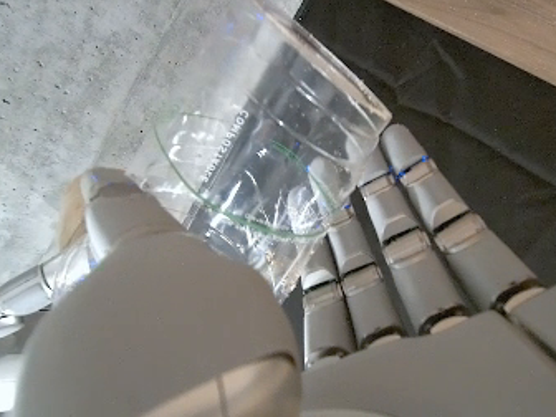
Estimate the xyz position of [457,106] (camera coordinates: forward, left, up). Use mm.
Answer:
(487, -245, 126)

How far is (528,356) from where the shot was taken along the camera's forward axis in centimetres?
5.7

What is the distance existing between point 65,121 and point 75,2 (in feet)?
0.704

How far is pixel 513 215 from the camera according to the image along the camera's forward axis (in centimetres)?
38.4

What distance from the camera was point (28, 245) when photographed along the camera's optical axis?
972mm

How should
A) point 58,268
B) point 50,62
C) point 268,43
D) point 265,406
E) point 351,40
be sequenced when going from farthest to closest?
point 50,62
point 351,40
point 58,268
point 268,43
point 265,406

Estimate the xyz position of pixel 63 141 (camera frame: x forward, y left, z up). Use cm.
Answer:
(86.8, 45.0, 12.5)

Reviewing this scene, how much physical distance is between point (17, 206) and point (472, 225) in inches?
40.56

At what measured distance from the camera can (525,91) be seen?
42.1 cm

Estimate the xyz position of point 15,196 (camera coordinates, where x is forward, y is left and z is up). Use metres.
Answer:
(0.896, 0.570, 0.018)

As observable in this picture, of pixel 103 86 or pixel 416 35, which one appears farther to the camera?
pixel 103 86

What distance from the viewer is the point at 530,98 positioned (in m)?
0.414

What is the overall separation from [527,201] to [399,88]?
0.891 ft

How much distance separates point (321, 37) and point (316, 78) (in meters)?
0.745

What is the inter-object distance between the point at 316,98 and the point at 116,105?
854 millimetres

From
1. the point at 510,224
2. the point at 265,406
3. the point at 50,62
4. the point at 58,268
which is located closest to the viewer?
the point at 265,406

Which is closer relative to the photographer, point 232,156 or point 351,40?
point 232,156

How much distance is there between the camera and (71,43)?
781mm

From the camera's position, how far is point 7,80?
0.778 m

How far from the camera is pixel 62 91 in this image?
81.7 centimetres

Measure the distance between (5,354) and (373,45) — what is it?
637mm

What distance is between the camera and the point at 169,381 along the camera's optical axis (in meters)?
0.047

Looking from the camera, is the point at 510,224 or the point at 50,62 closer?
the point at 510,224
